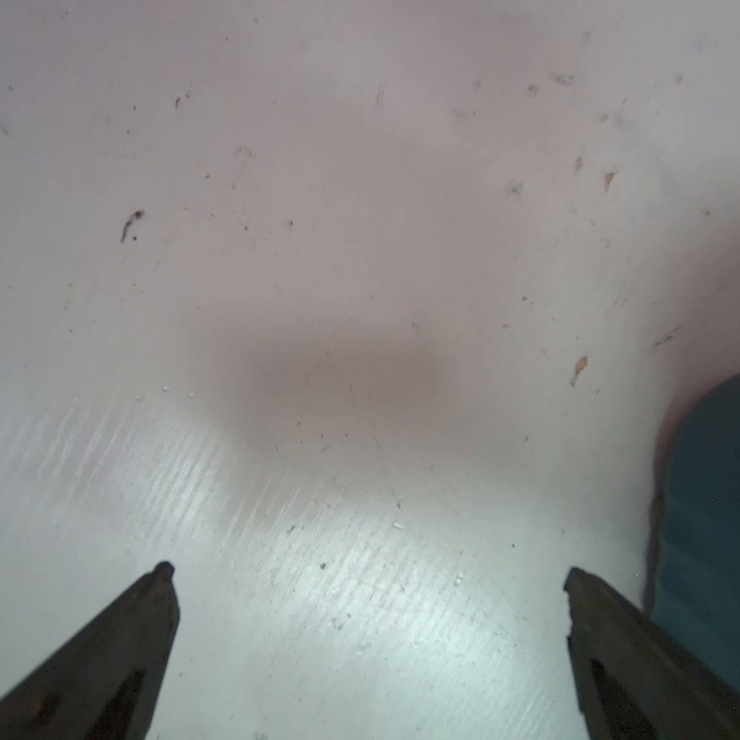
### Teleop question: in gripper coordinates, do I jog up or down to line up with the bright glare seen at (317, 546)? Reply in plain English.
In the end effector's frame, pointing straight at the bright glare seen at (317, 546) requires the gripper to move down.

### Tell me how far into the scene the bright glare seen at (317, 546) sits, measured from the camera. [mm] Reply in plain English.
The image puts the bright glare seen at (317, 546) at a depth of 140 millimetres.

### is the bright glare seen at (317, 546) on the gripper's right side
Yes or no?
no

